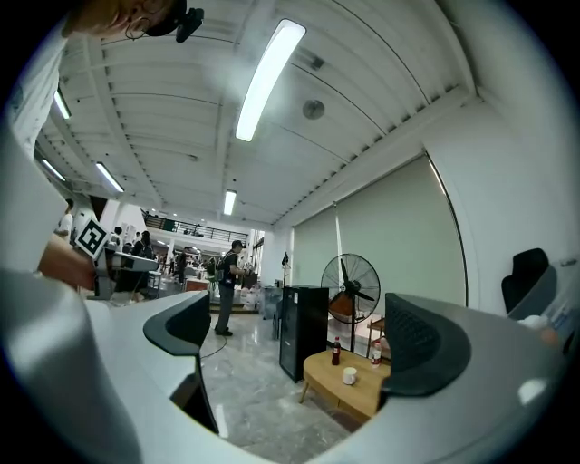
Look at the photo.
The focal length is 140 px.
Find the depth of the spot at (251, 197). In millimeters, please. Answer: around 3119 mm
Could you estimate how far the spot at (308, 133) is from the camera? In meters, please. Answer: around 1.568 m
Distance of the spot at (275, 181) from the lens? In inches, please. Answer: around 101.5 in
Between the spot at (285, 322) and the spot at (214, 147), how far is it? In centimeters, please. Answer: around 254.5 cm
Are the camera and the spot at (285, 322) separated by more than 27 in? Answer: yes
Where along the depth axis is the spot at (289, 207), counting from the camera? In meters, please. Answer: around 3.577 m
